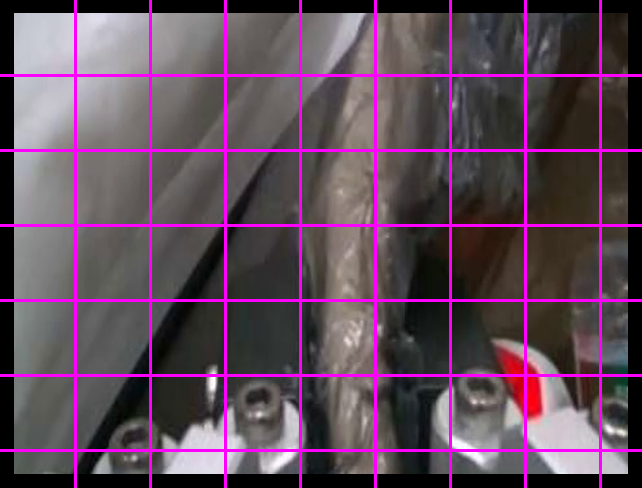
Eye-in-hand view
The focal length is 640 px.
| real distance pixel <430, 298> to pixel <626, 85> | 12.3 cm |
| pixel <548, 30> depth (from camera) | 15.2 cm |
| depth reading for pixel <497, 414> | 10.0 cm |
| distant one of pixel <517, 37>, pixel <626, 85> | Pixel <626, 85> |
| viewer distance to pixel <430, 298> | 12.6 cm |
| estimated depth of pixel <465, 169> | 13.7 cm |
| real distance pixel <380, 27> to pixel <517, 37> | 3.7 cm |
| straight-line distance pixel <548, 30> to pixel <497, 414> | 8.1 cm |
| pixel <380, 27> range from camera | 12.9 cm |
